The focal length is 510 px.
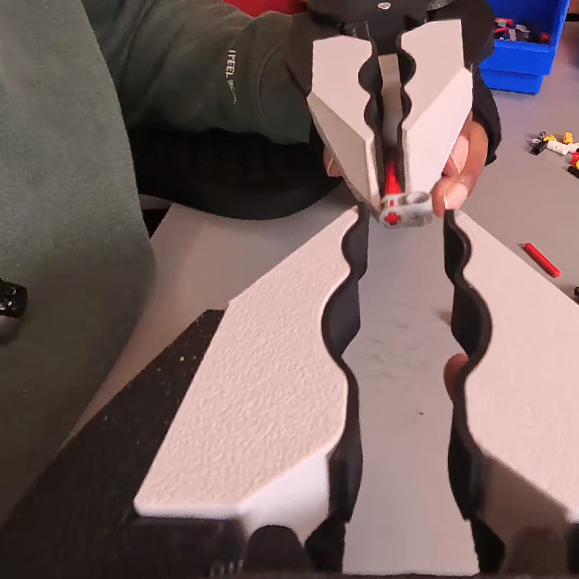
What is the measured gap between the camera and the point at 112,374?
259 mm

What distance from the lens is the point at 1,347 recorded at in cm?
22.4

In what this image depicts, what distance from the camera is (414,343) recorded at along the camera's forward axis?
0.805ft

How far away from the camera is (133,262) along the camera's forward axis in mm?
284

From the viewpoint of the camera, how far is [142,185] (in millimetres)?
379

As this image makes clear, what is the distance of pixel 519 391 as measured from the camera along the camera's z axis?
73mm

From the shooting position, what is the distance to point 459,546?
17.5cm

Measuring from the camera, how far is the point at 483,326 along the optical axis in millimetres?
89

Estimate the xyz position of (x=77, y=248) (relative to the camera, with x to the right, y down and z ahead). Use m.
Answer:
(-0.090, -0.020, 0.260)

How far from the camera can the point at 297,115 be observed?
35.1cm
